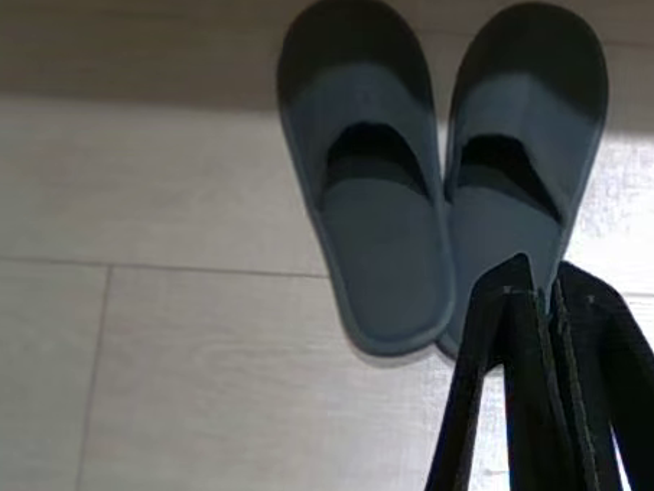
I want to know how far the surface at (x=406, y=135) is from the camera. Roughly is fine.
About 25 inches.
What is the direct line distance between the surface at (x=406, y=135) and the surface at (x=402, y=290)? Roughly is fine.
About 4 inches.
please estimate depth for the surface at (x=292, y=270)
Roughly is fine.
About 26 inches.
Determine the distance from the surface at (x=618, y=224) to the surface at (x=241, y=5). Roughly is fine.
About 13 inches.
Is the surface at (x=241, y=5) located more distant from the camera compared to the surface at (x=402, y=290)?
Yes.
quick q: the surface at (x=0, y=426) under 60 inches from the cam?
Yes.
